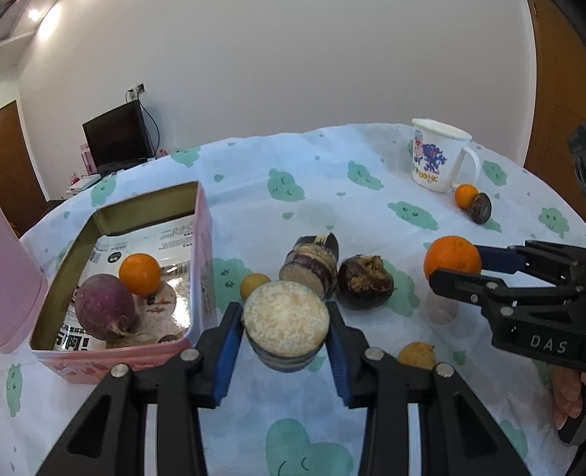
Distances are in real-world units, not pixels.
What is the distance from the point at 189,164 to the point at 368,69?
1152mm

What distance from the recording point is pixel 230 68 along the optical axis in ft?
3.596

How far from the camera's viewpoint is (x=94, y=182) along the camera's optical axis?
1491 millimetres

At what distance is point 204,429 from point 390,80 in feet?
4.585

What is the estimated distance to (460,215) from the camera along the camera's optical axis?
10.53 inches

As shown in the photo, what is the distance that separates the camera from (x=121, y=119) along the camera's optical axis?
4.058 ft

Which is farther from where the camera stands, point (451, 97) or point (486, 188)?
point (451, 97)

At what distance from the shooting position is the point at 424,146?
29.6cm

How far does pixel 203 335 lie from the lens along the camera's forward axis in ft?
0.286

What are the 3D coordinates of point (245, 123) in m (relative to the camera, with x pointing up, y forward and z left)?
(0.671, 1.292, 0.270)

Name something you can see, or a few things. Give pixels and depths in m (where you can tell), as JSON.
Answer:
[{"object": "purple radish", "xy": [104, 307], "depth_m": 0.124}, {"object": "tablecloth", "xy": [329, 174], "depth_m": 0.344}, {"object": "small orange", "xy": [140, 274], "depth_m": 0.168}, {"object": "cut eggplant chunk", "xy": [285, 325], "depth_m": 0.093}, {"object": "mug", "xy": [434, 163], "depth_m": 0.296}, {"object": "open pink tin", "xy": [204, 229]}]

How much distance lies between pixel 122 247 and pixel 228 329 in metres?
0.229

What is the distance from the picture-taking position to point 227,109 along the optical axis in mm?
1256

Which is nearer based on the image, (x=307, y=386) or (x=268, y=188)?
(x=307, y=386)

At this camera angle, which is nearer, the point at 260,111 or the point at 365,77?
the point at 365,77

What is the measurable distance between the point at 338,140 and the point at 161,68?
5.035 feet

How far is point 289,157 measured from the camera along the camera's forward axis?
0.334m

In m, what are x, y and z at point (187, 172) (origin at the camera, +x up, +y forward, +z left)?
(0.090, 0.295, 0.140)
